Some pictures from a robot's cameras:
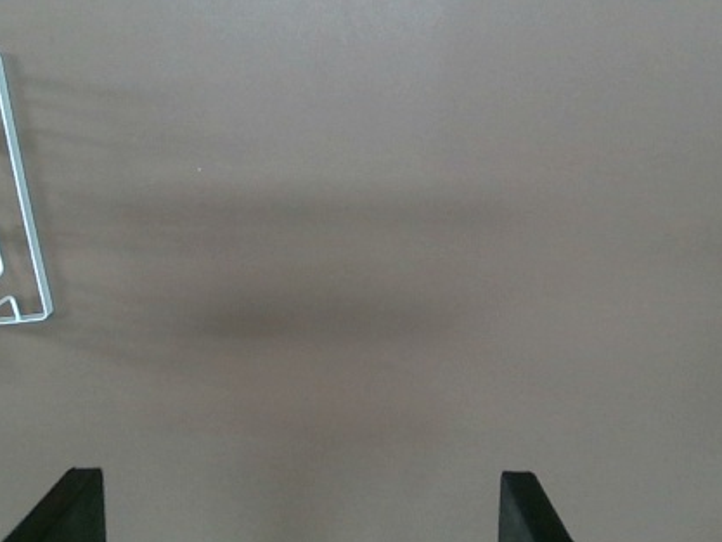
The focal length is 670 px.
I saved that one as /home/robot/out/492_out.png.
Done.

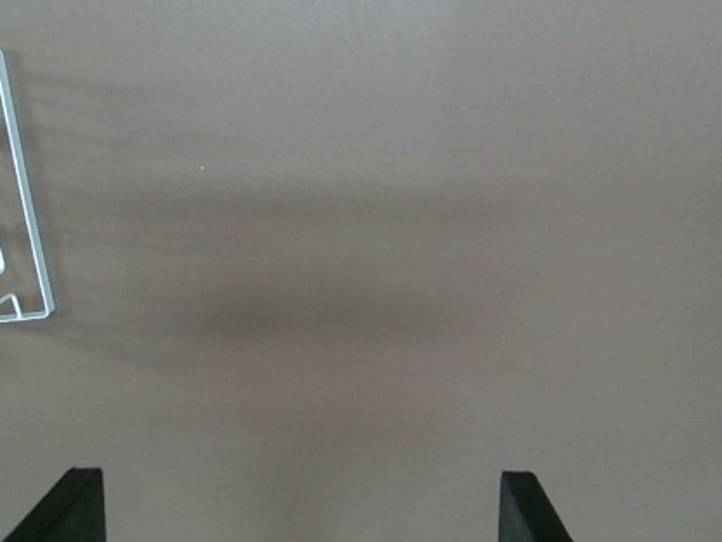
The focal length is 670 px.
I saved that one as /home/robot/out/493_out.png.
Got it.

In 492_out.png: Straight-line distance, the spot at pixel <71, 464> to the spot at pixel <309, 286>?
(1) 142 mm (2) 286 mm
(2)
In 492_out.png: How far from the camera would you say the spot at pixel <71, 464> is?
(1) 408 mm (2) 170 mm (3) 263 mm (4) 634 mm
(4)
